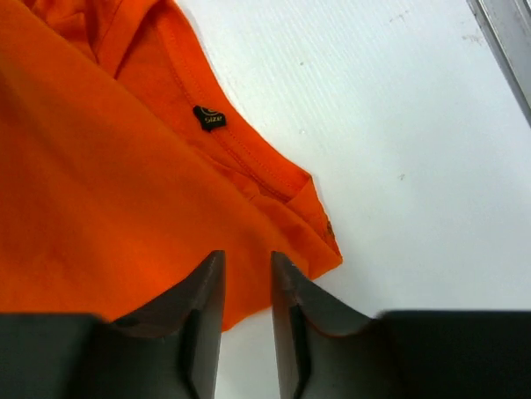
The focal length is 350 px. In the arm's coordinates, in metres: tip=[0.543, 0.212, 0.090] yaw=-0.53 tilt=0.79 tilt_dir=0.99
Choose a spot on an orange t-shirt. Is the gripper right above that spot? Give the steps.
Orange t-shirt: pixel (104, 193)
Where the gripper would land: (243, 243)
Error right in the picture ≈ -0.075 m
Error up in the picture ≈ 0.028 m
Picture right, in the arm's axes = (cos(yaw), sin(yaw)) = (cos(-0.53), sin(-0.53)) = (0.863, -0.506)
Picture up, in the arm's axes = (-sin(yaw), cos(yaw)) = (0.506, 0.863)
Move = error right * picture right + error up * picture up = -0.075 * (0.863, -0.506) + 0.028 * (0.506, 0.863) = (-0.051, 0.062) m
Target = tip + move = (0.543, 0.212) + (-0.051, 0.062) = (0.492, 0.274) m
Distance to move = sqrt((-0.051)^2 + 0.062^2) = 0.080 m
Lined up (within 0.02 m)? 0.080 >= 0.02, so no
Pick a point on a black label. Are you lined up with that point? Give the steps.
Black label: pixel (211, 119)
Where the gripper would land: (243, 243)
Error right in the picture ≈ -0.018 m
Error up in the picture ≈ 0.073 m
Picture right, in the arm's axes = (cos(yaw), sin(yaw)) = (cos(-0.53), sin(-0.53)) = (0.863, -0.506)
Picture up, in the arm's axes = (-sin(yaw), cos(yaw)) = (0.506, 0.863)
Move = error right * picture right + error up * picture up = -0.018 * (0.863, -0.506) + 0.073 * (0.506, 0.863) = (0.021, 0.072) m
Target = tip + move = (0.543, 0.212) + (0.021, 0.072) = (0.564, 0.284) m
Distance to move = sqrt(0.021^2 + 0.072^2) = 0.075 m
Lined up (within 0.02 m)? 0.075 >= 0.02, so no
